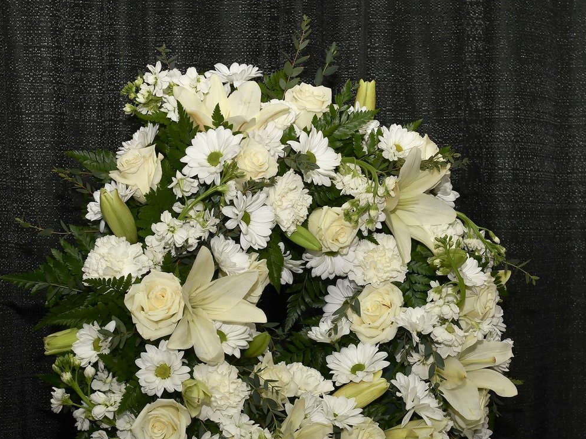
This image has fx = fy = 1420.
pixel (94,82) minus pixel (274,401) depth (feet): 1.0
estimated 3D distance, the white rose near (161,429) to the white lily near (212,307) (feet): 0.4
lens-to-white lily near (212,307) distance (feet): 4.8
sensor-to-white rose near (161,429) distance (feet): 4.7
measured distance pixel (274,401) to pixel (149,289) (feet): 0.6
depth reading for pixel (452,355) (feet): 5.1
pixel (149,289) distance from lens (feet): 4.6
